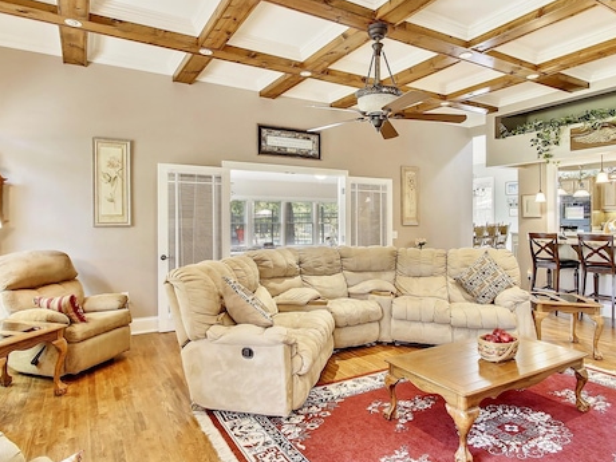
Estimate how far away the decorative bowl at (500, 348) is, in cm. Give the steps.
Edge pixels: (477, 348), (518, 348)
Real size ≈ 26.7 cm
Apparent size = 518 − 477 = 41 px
Focal length ≈ 410 px
Depth = focal length × real size / apparent size = 410 × 26.7 / 41 = 267.0 cm
